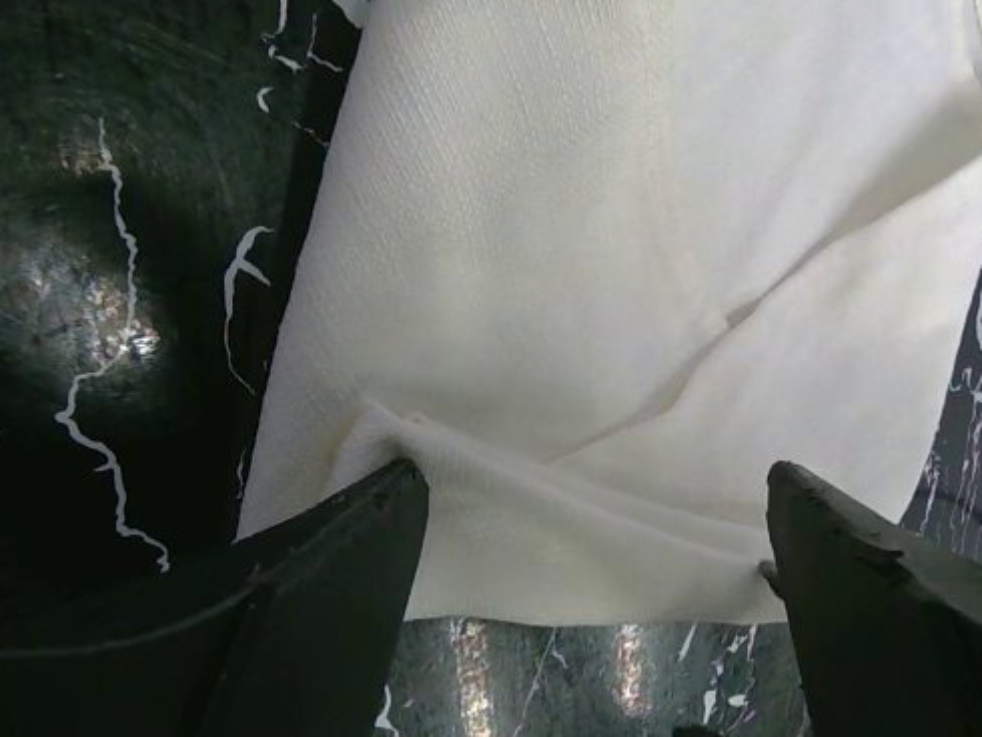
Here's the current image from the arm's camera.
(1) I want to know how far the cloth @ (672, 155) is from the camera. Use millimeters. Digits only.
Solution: 179
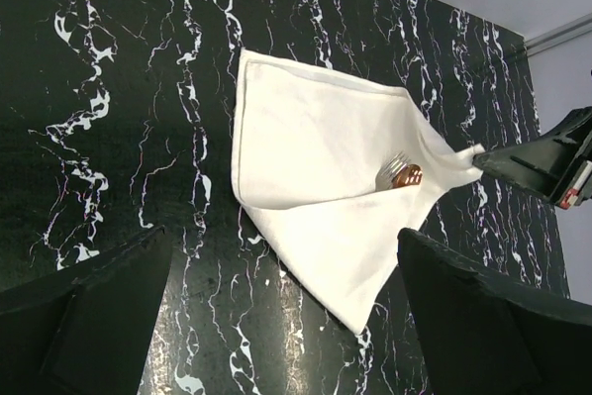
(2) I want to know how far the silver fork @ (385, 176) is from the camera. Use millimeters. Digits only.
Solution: 537
